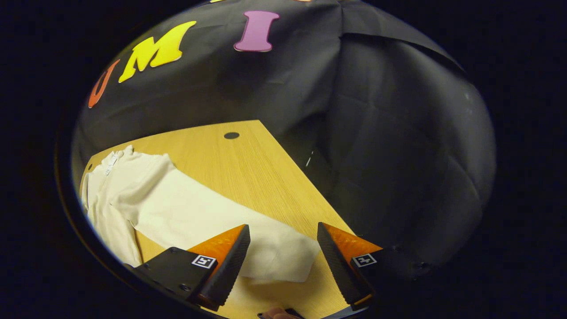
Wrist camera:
**Question:** distance from camera to the spot at (262, 267)? Tell me briefly.
**Answer:** Somewhere near 5.9in.

**Question:** distance from camera to the spot at (291, 268)? Tell me briefly.
**Answer:** Somewhere near 6.0in.

**Question:** distance from camera to the outstretched sleeve seen at (213, 222)? Tell me briefly.
**Answer:** Somewhere near 8.0in.

**Question:** distance from camera to the pale wooden tabletop seen at (247, 168)? Tell me briefly.
**Answer:** Somewhere near 13.5in.

**Question:** distance from camera to the spot at (316, 116)? Tell me briefly.
**Answer:** Somewhere near 28.3in.

**Question:** distance from camera to the spot at (366, 208)? Tell me briefly.
**Answer:** Somewhere near 22.6in.

**Question:** Is the spot at (262, 142) in excess of 40in from the lens?
**Answer:** no

